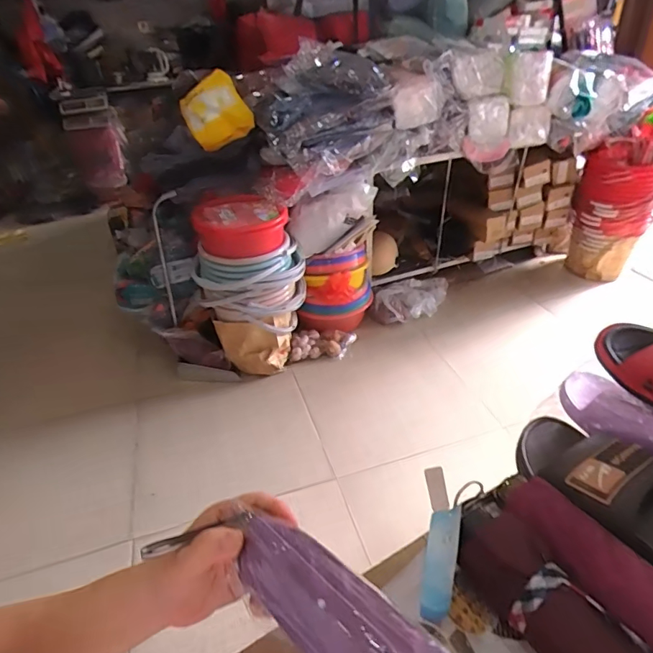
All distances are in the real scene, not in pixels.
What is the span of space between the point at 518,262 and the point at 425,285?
0.621 metres

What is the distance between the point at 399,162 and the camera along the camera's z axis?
5.619 feet

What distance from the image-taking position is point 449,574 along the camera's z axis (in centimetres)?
37.6

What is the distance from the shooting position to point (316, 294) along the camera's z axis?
6.027ft

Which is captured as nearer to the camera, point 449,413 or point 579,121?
point 449,413

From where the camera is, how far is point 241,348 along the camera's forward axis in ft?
5.593

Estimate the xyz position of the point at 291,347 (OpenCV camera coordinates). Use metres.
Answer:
(-0.139, 0.085, 1.835)

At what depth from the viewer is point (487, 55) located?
165.3 cm

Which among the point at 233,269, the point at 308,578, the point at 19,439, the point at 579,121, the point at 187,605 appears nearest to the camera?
the point at 308,578

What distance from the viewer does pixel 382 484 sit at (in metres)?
1.394

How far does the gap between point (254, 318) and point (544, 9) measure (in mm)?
2101

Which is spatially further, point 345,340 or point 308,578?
point 345,340

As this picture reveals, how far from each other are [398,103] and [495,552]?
1.580 metres

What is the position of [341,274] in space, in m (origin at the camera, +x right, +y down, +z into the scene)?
(0.058, -0.206, 1.820)

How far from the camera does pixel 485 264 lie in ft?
7.651

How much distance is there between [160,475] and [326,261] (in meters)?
0.973

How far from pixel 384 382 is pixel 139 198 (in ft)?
4.003

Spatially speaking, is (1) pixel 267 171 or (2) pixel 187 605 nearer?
(2) pixel 187 605

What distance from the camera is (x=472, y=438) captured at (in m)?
1.507

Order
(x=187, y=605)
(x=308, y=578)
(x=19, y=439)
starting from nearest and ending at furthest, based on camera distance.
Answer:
(x=308, y=578) < (x=187, y=605) < (x=19, y=439)

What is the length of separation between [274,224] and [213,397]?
0.694 meters

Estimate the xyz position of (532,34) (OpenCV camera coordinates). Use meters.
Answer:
(0.957, -1.357, 2.134)

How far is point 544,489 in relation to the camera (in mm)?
410
